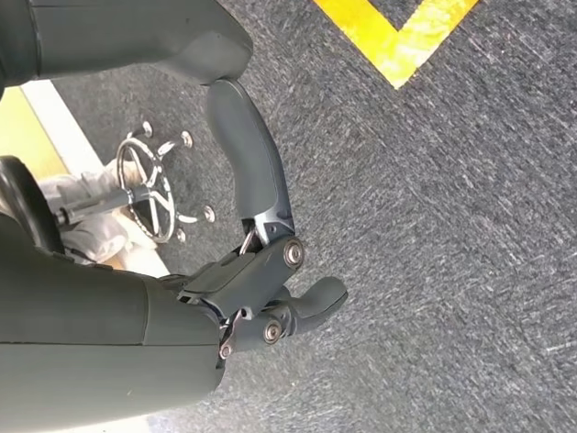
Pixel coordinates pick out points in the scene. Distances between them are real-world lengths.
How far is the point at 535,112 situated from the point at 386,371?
502mm

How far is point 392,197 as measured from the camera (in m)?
0.620

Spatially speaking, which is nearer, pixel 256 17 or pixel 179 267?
pixel 256 17

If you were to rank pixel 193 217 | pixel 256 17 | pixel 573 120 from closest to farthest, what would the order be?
pixel 573 120
pixel 256 17
pixel 193 217

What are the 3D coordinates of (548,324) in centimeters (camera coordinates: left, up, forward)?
(-33.5, -14.0, 52.6)

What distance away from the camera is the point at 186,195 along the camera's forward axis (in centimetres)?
102.6

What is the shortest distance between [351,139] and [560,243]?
1.015 ft

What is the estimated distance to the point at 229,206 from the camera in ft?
3.002

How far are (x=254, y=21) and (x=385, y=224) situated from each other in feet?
1.367

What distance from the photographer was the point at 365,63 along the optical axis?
0.577m

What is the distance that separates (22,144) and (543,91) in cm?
142.3

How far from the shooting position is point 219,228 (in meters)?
0.971

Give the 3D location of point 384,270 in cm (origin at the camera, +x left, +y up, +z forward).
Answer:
(-16.1, -9.0, 67.3)

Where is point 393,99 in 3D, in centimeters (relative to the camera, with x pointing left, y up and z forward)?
(-14.7, 16.5, 56.8)

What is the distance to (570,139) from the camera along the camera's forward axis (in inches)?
17.68

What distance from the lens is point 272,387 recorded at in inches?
40.82

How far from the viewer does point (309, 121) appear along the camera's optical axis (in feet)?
2.232

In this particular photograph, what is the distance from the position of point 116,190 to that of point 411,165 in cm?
79.5

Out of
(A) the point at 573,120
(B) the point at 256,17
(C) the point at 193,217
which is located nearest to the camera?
(A) the point at 573,120

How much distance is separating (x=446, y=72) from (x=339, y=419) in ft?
2.438

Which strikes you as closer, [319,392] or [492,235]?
[492,235]

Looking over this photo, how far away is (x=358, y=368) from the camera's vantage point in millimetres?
792

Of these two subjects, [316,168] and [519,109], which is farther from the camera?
[316,168]
